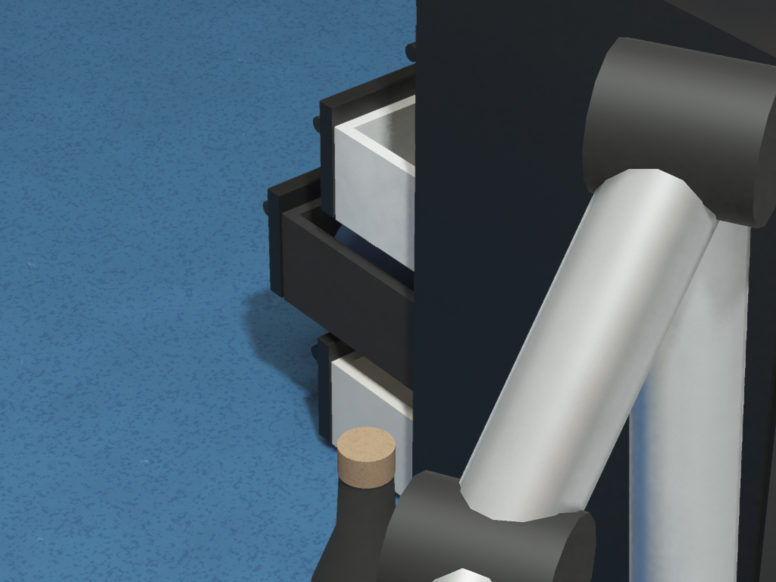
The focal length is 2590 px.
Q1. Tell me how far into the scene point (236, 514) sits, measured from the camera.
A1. Depth: 1.65 m.

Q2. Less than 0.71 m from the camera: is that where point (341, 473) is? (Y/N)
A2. N

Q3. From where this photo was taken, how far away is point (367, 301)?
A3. It's about 1.60 m away.

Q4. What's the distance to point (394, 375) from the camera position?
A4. Depth: 1.61 m.

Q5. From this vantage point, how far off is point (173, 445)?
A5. About 1.71 m.

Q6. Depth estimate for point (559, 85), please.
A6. 1.36 m, roughly.

